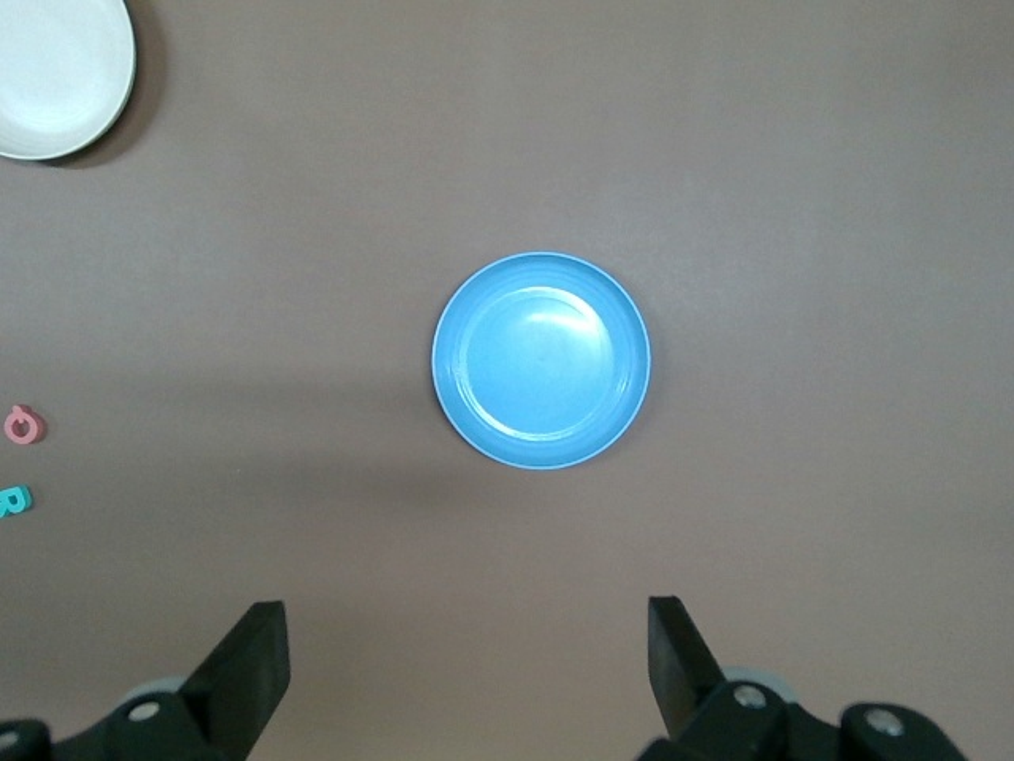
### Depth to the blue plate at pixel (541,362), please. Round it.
Approximately 57 cm.

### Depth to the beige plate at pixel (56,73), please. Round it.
Approximately 56 cm.

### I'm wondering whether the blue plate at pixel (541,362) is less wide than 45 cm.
Yes.

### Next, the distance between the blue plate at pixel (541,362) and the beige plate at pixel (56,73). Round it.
Approximately 52 cm.

